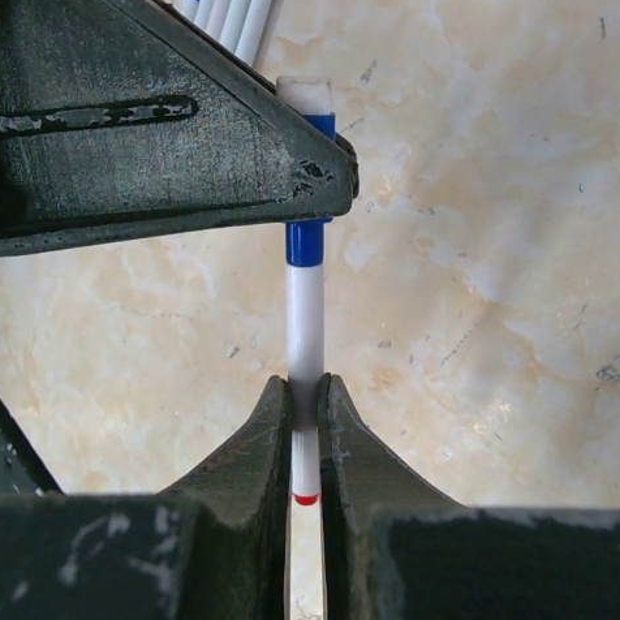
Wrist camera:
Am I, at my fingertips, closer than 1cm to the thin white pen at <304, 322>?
no
